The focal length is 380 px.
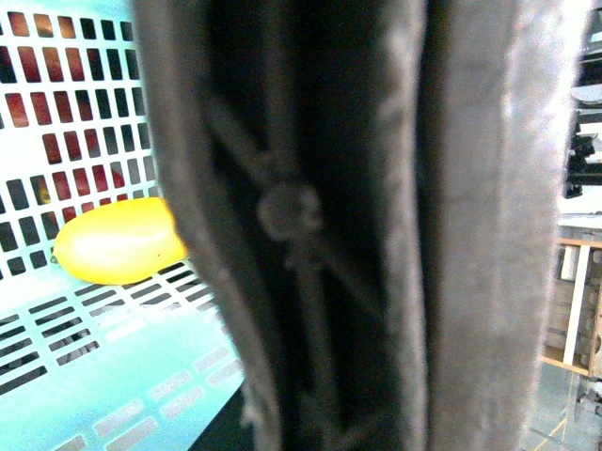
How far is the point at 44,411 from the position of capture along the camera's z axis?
19.5 cm

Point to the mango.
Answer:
(118,241)

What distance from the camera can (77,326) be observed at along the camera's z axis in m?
0.247

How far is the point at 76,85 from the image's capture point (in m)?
0.254

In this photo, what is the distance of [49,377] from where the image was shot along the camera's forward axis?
21.4 cm

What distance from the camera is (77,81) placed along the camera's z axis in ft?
0.844

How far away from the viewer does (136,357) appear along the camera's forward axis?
228mm

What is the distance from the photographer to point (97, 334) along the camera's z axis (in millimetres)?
241
